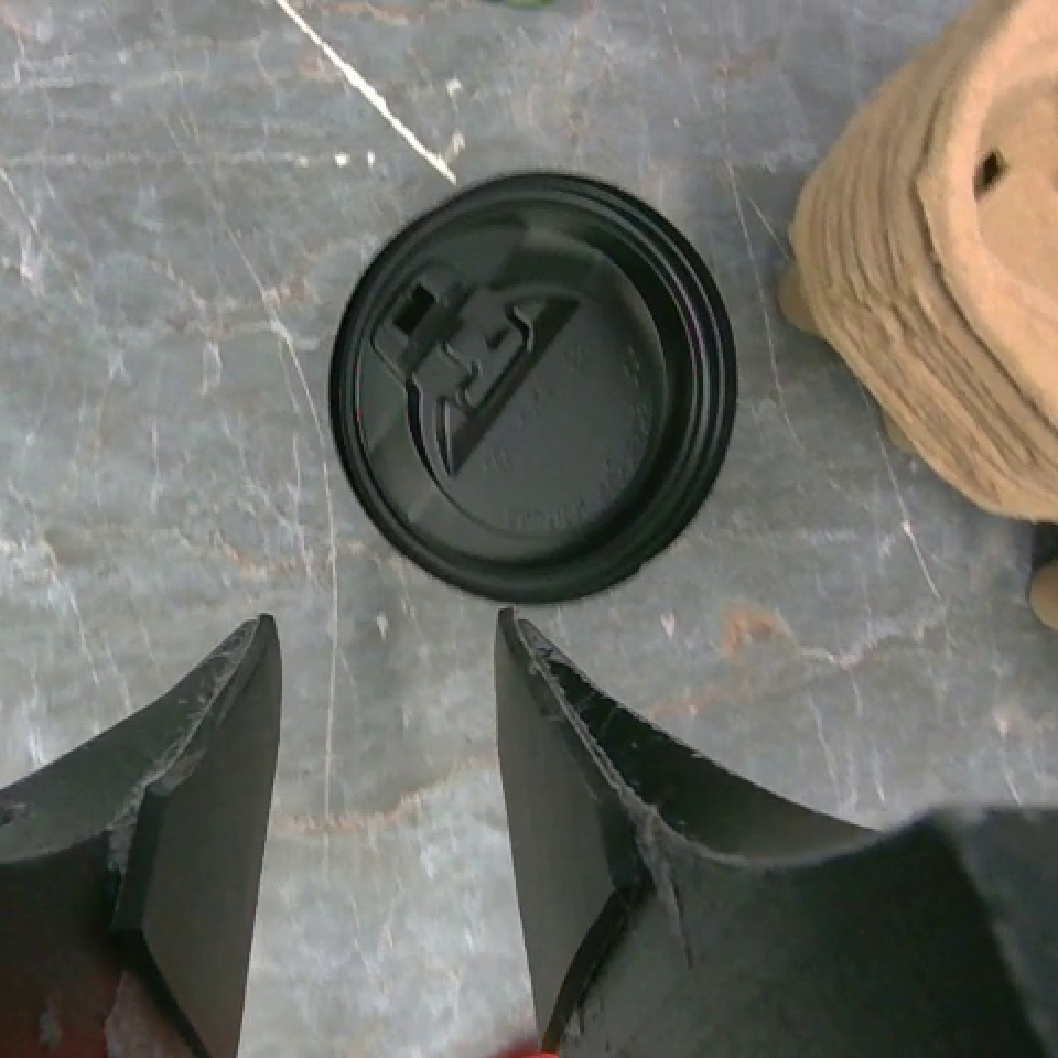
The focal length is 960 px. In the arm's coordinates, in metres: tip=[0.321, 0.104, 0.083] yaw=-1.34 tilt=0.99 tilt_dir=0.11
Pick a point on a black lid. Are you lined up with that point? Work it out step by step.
Black lid: pixel (534, 369)
Going straight down, the gripper lands at: (332, 631)
Offset right in the picture ≈ 0.043 m
Offset up in the picture ≈ 0.060 m
Picture right, in the arm's axes = (cos(yaw), sin(yaw)) = (cos(-1.34), sin(-1.34)) = (0.229, -0.973)
Picture up, in the arm's axes = (-sin(yaw), cos(yaw)) = (0.973, 0.229)
Move = offset right * picture right + offset up * picture up = 0.043 * (0.229, -0.973) + 0.060 * (0.973, 0.229) = (0.068, -0.028) m
Goal = tip + move = (0.321, 0.104) + (0.068, -0.028) = (0.389, 0.076) m
Length of the move = sqrt(0.068^2 + (-0.028)^2) = 0.074 m
Lined up (within 0.02 m)? 0.074 >= 0.02, so no
